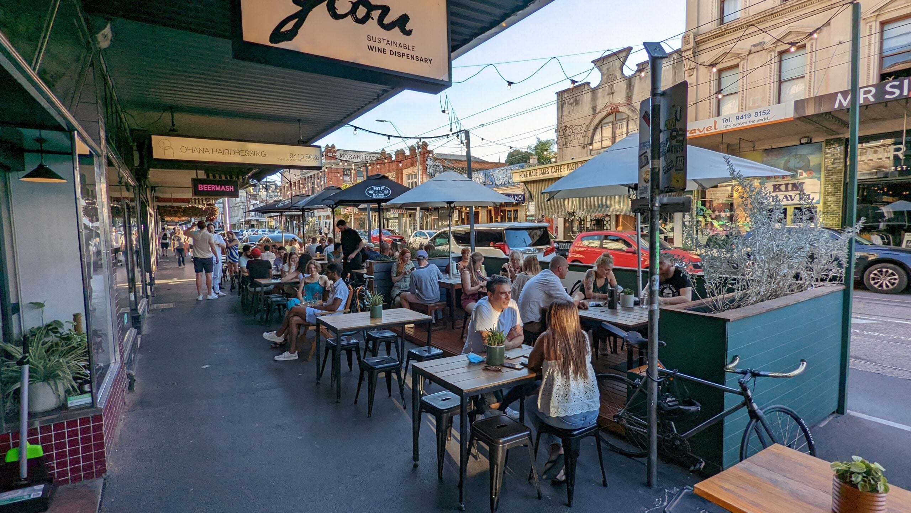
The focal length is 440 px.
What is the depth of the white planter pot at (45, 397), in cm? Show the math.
Opposite edges: (28, 397), (63, 397)
True span: about 24.3 cm
Apparent span = 63 - 28 = 35 px
Depth = focal length * true span / apparent span = 440 * 24.3 / 35 = 305.5 cm
